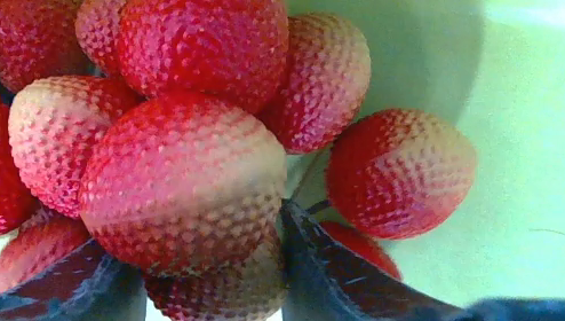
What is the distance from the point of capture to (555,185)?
6.48 inches

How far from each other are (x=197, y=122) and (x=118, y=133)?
0.053 feet

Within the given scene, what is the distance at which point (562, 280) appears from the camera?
0.572ft

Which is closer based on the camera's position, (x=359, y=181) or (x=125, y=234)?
(x=125, y=234)

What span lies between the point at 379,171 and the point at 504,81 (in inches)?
2.08

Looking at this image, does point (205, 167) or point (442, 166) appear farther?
point (442, 166)

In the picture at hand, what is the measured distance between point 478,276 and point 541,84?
0.218 ft

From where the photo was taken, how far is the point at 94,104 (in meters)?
0.11

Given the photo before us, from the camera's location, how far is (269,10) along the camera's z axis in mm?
108

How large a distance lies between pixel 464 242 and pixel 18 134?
0.467ft

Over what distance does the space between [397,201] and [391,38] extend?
5.1 cm

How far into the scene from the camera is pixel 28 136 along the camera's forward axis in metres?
0.11

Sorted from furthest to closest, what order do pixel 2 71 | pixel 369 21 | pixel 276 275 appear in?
pixel 369 21
pixel 2 71
pixel 276 275

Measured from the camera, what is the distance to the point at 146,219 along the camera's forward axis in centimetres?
8.9

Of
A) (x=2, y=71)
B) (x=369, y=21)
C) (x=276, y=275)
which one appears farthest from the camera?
(x=369, y=21)

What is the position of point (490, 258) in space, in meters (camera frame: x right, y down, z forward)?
(0.068, 0.033, 0.175)

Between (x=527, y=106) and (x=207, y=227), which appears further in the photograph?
(x=527, y=106)

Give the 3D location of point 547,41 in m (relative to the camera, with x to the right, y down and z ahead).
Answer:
(0.075, -0.034, 0.150)

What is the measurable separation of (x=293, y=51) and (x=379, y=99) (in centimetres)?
4.8

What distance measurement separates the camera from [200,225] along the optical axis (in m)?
0.09

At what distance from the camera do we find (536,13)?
0.15m

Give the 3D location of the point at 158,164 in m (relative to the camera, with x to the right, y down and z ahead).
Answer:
(-0.023, 0.001, 0.089)

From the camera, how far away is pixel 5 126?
12.3 centimetres
